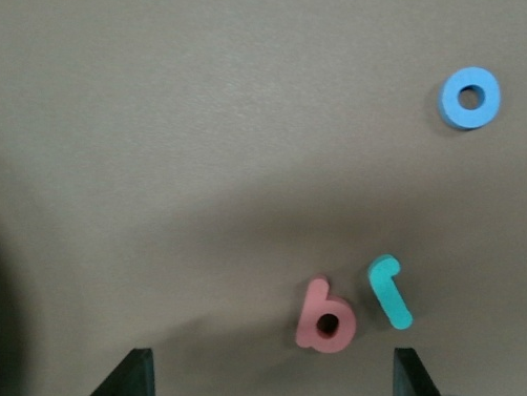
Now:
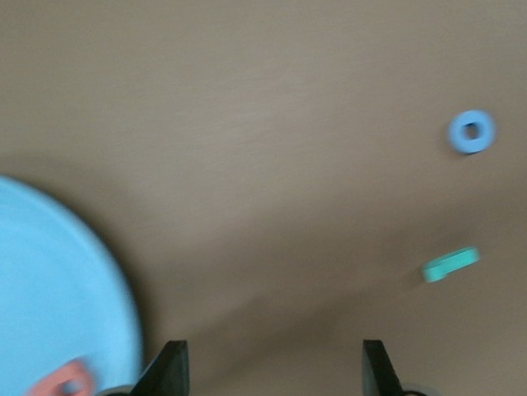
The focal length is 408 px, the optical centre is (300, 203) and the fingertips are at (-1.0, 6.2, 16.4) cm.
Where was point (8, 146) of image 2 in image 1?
out of view
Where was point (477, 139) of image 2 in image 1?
[477, 109]
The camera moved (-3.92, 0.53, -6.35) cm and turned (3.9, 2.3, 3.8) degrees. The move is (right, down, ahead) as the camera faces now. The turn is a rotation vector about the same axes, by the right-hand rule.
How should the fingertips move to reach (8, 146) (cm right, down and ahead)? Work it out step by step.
In image 1: out of view, so can't triangulate
Depth by eye ≈ 23.0 cm
Right of the camera = (x - centre x) · depth / focal length = (8 - 300) · 23.0 / 408 = -16.5 cm
Down from the camera = (y - centre y) · depth / focal length = (146 - 203) · 23.0 / 408 = -3.2 cm
Offset = (right, down, depth) - fingertips = (-16.5, -3.2, 23.0) - (-1.0, 6.2, 16.4) = (-15.5, -9.4, 6.6) cm
Would closing now pinch that exact spot? no
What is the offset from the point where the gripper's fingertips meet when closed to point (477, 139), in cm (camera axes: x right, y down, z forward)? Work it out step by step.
In image 1: (477, 109)
Lens distortion: small
With the camera's turn undone = (477, 109) rotated by (-3.9, -2.3, -3.8) degrees = (450, 128)
Shift in x = 450 - 477 = -27 px
Pixels from centre = 450 - 300 = 150 px
Depth = (focal length · move right - pixels from centre · move ahead) / shift = (408 · (-3.92) - 150 · (-6.35)) / (-27) = (-1599.36 - (-952.5)) / (-27) = -646.86 / (-27) = 24.0 cm
Right of the camera = (x - centre x) · depth / focal length = (477 - 300) · 24.0 / 408 = 10.4 cm
Down from the camera = (y - centre y) · depth / focal length = (139 - 203) · 24.0 / 408 = -3.8 cm
Offset = (right, down, depth) - fingertips = (10.4, -3.8, 24.0) - (-1.0, 6.2, 16.4) = (11.4, -10.0, 7.6) cm
Would closing now pinch that exact spot? no
